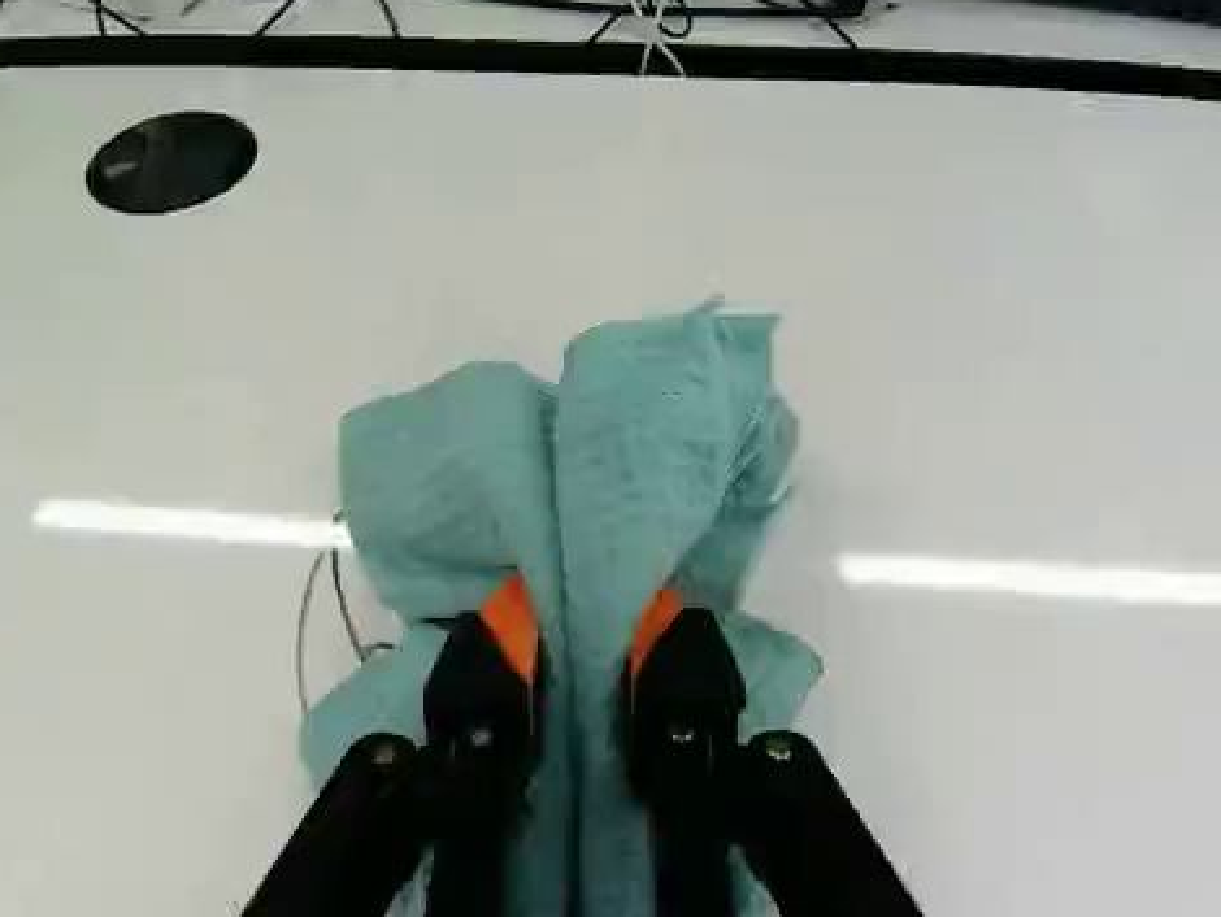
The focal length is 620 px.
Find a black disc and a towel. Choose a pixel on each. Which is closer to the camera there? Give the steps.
Black disc: at (172, 164), depth ~ 32.7 cm
Towel: at (676, 414), depth ~ 16.4 cm
Comparison: 16.4 < 32.7
Closer: towel
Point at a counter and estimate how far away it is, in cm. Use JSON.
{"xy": [1079, 375], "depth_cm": 26.4}
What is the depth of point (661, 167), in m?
0.330
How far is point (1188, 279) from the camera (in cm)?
29.3
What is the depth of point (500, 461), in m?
0.178
